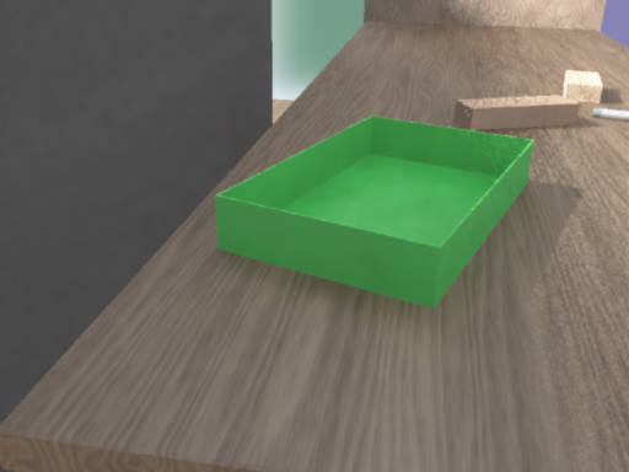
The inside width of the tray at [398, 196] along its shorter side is 19 cm.
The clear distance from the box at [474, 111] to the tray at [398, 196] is 18 cm.
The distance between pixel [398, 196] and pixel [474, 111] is 30 cm.
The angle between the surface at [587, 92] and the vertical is 0°.
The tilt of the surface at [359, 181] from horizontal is 0°.
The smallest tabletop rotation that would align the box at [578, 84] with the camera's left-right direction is 71°.
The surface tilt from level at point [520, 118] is 90°.
